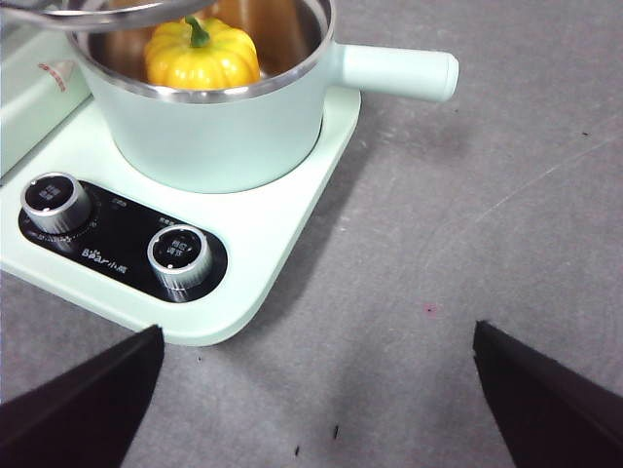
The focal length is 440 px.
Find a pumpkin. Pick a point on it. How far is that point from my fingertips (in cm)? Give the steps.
Where the fingertips would meet: pixel (322, 338), depth ≈ 12.3 cm
Pumpkin: pixel (201, 55), depth ≈ 28.9 cm
Forward = object depth - fingertip depth = 28.9 - 12.3 = 16.6 cm
Right of the fingertips ≈ -7.8 cm
Down from the fingertips ≈ -14.6 cm
Straight-line distance = √(forward² + right² + down²) = √(16.6² + (-7.8)² + (-14.6)²) = 23.4 cm
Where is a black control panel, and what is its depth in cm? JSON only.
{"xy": [122, 241], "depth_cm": 27.0}
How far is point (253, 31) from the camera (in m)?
0.316
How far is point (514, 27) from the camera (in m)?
0.527
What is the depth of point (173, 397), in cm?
27.8
